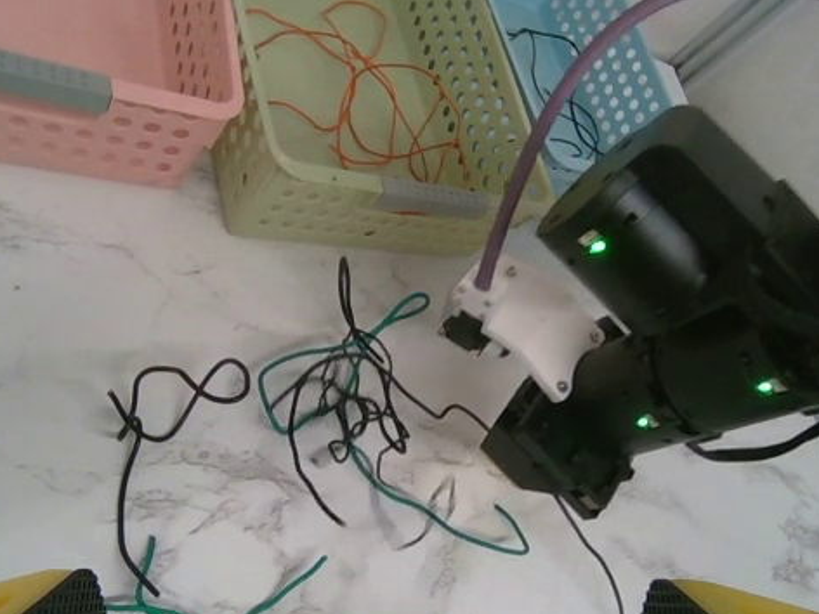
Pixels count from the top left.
<question>To place the pale green basket at (287, 189) at the pink basket at (163, 42), would a person move it down or up in the picture?</question>
<answer>Up</answer>
<question>Measured against the pink basket at (163, 42), does the pale green basket at (287, 189) sit left or right in the frame?</question>
<answer>Right</answer>
